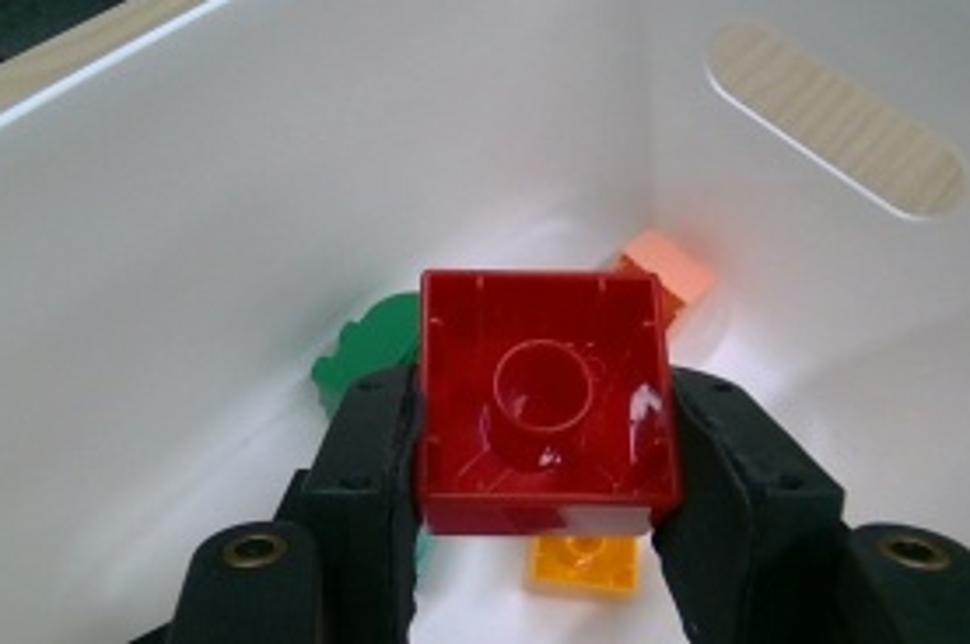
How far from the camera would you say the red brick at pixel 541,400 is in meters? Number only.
0.100
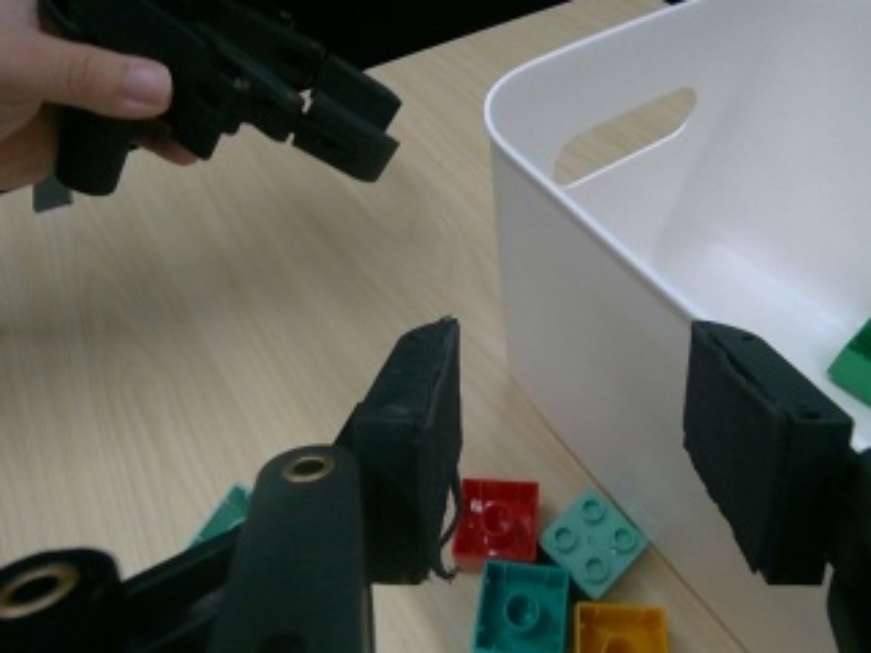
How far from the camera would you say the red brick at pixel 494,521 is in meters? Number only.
0.234
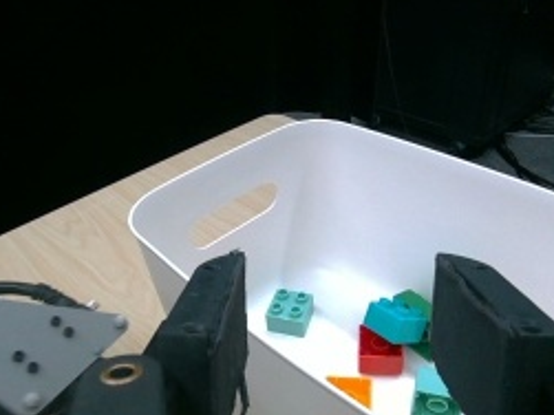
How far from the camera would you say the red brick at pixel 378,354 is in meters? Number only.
0.347
